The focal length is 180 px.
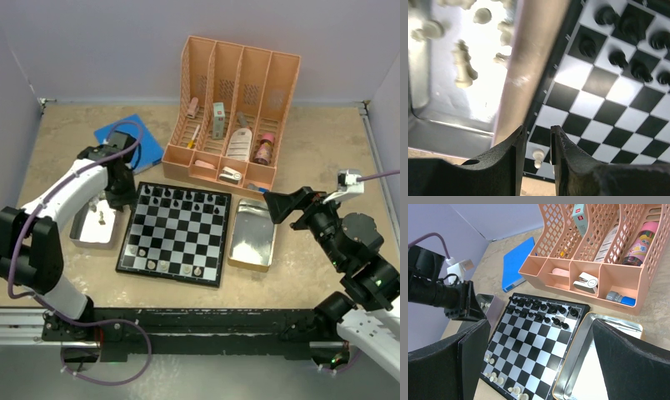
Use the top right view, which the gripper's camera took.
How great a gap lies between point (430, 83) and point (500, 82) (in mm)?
84

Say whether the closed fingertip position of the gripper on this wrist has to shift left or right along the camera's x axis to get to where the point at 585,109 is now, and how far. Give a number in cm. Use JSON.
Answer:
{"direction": "right", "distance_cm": 5.3}

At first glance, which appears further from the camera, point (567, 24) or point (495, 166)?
point (567, 24)

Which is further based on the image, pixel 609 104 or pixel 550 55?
pixel 609 104

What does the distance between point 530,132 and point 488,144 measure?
5.8 cm

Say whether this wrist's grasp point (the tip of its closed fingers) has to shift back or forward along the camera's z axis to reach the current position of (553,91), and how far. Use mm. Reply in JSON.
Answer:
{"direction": "forward", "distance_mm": 49}

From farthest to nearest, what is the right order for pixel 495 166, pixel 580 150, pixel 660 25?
pixel 660 25, pixel 580 150, pixel 495 166

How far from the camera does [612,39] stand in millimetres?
165

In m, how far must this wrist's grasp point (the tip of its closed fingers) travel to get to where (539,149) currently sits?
0.107

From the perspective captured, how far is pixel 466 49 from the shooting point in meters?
0.193

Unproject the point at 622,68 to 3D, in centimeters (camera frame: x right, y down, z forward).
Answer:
(8.7, -3.1, 17.8)

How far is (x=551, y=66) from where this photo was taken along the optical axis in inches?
7.19

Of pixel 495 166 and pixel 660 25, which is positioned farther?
pixel 660 25

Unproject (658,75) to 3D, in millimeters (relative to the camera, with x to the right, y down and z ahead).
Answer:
(128, -24, 179)

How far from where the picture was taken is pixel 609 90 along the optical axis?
0.193 meters

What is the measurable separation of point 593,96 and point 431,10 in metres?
0.186

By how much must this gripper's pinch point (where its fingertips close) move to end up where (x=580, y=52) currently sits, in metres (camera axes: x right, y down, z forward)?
(0.039, -0.071, 0.025)

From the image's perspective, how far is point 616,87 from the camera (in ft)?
0.624

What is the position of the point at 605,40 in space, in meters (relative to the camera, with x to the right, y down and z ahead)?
(0.064, -0.055, 0.166)

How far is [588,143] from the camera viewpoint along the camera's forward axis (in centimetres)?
23.6

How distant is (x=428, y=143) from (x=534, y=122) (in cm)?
12.8

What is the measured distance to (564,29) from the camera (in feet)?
0.538

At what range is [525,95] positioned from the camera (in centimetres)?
22.0

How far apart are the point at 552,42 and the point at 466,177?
0.535 feet

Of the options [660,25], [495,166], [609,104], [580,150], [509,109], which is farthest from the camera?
[509,109]

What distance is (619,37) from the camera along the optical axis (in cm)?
16.3

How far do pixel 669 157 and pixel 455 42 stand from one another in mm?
321
